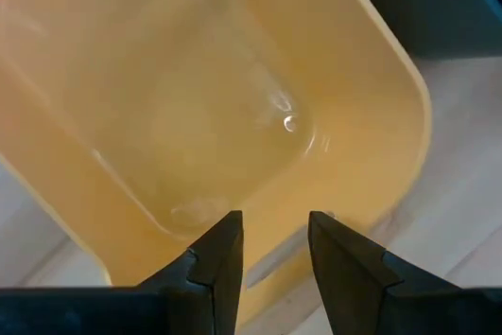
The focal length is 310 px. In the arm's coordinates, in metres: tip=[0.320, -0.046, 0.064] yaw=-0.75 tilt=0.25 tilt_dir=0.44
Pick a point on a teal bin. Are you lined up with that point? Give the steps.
Teal bin: pixel (445, 26)
Where the gripper would land: (256, 189)
Gap right in the picture ≈ 0.073 m
Gap up in the picture ≈ 0.075 m
Picture right, in the arm's axes = (cos(yaw), sin(yaw)) = (cos(-0.75), sin(-0.75)) = (0.732, -0.682)
Picture up, in the arm's axes = (-sin(yaw), cos(yaw)) = (0.682, 0.732)
Move = gap right × picture right + gap up × picture up = 0.073 × (0.732, -0.682) + 0.075 × (0.682, 0.732) = (0.105, 0.005) m
New position = tip + move = (0.320, -0.046) + (0.105, 0.005) = (0.425, -0.041) m
Length of the move = √(0.105² + 0.005²) = 0.105 m
Lined up (within 0.02 m)? 0.105 ≥ 0.02, so no
